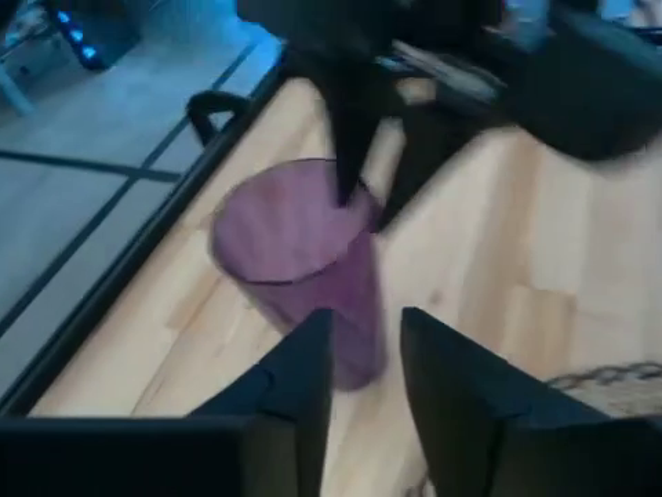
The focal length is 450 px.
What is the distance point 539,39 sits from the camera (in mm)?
126

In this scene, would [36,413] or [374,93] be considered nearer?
[374,93]

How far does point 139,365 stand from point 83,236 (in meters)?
1.935

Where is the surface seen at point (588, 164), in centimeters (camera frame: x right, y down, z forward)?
(7.2, -2.3, 12.4)

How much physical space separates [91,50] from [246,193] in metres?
3.691

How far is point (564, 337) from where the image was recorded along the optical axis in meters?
0.321

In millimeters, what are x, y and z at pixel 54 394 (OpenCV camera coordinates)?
(-247, 130, 393)

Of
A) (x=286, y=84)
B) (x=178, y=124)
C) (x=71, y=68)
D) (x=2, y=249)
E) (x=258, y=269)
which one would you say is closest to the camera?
(x=258, y=269)

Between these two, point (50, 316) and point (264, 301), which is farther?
point (50, 316)

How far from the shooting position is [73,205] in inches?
88.45

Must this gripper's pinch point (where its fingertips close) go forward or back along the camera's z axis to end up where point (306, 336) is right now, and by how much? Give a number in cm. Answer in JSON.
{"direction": "back", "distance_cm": 2.2}

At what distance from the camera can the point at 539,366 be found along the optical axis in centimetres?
31.2

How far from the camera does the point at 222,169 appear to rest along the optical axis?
0.561m

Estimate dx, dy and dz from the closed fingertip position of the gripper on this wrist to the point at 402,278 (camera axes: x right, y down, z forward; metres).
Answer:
(0.052, 0.006, 0.282)

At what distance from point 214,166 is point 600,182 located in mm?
425

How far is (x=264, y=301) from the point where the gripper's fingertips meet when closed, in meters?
0.126

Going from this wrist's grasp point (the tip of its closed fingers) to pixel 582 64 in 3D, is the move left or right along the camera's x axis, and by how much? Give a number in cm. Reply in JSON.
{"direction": "right", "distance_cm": 5.8}

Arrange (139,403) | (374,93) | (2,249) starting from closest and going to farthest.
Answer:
(374,93)
(139,403)
(2,249)

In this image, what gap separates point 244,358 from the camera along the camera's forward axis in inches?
14.71

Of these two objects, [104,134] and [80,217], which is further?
[104,134]

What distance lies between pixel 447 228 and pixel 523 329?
0.391 feet

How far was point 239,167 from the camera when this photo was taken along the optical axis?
55.6cm

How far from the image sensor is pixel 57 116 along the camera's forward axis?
2.978m

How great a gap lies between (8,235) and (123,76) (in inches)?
58.89

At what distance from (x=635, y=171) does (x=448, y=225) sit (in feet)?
0.576

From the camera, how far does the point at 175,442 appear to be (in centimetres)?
3.5

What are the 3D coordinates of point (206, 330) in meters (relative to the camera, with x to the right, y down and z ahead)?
(-0.113, 0.074, 0.402)
